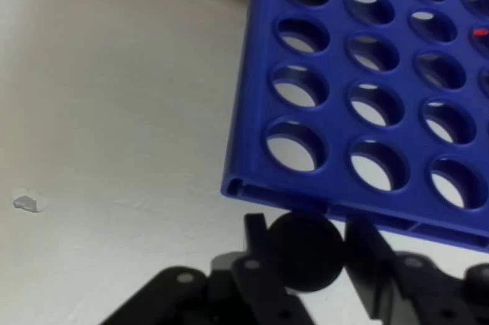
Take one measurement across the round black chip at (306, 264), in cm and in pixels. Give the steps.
True span ~ 2.8 cm
Opposite edges: (306, 215), (306, 292)
Span in pixels = 292 - 215 = 77 px
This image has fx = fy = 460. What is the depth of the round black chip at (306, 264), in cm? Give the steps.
Distance from the camera = focal length * true span / span in pixels = 460 * 2.8 / 77 = 16.7 cm
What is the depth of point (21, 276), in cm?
23.6
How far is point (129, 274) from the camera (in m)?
0.259
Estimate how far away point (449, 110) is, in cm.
20.4
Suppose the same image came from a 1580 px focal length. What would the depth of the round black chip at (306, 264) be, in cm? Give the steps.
Distance from the camera = focal length * true span / span in pixels = 1580 * 2.8 / 77 = 57.5 cm
